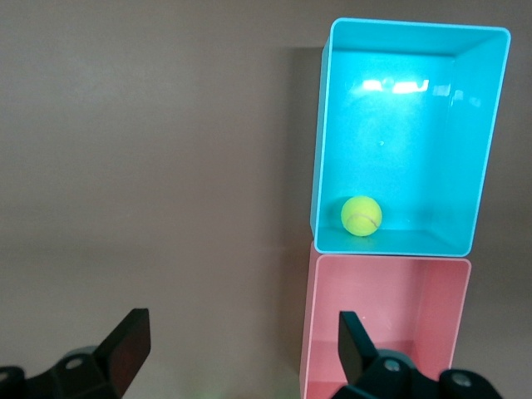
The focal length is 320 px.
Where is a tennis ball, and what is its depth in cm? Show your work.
Position in the image: (362, 214)
Edge pixels: (361, 195), (361, 236)
Size in the image = 236 - 195 = 41 px
Real size ≈ 6.7 cm
Depth = focal length · real size / size in the image = 320 · 6.7 / 41 = 52.3 cm
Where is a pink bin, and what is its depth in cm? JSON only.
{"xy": [320, 333], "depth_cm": 61.2}
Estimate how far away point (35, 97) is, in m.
0.509
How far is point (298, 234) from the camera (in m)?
0.573
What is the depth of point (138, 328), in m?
0.137
